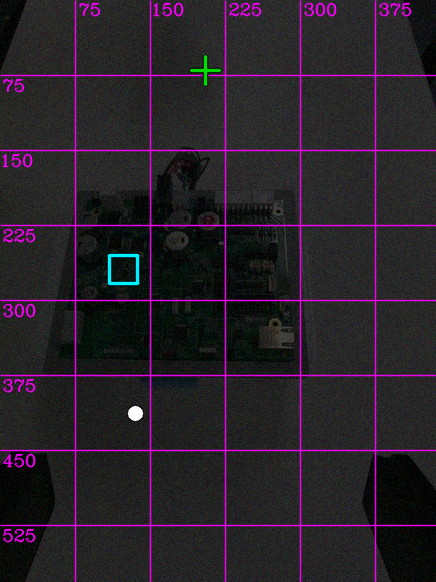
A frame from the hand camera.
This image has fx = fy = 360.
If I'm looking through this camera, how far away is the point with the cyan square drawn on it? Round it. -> The range from the camera to the point with the cyan square drawn on it is 28 cm.
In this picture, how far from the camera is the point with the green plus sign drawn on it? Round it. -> The point with the green plus sign drawn on it lies at roughly 59 cm from the camera.
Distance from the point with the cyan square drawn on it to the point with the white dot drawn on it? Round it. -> The distance of the point with the white dot drawn on it from the point with the cyan square drawn on it is about 18 cm.
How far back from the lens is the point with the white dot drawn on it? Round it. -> The depth at the point with the white dot drawn on it is 38 cm.
